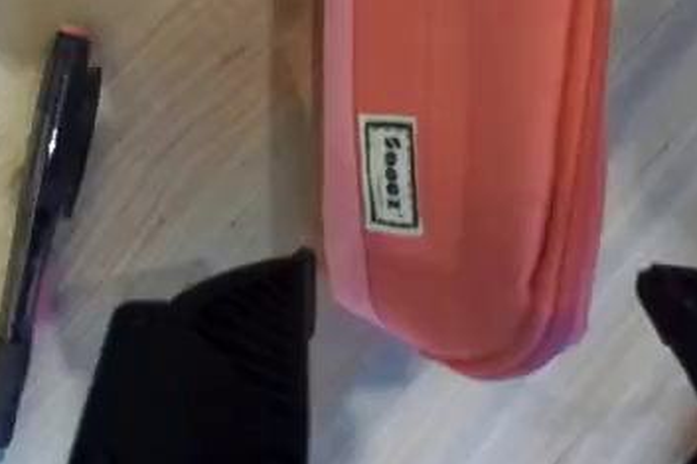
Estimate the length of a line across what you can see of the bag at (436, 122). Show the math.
Real size: about 8.3 cm
Opposite edges: (323, 120), (605, 125)
Size in pixels = sqrt((605 - 323)^2 + (125 - 120)^2) = 282 px
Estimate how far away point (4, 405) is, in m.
0.219
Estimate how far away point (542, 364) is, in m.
0.197
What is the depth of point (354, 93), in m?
0.212
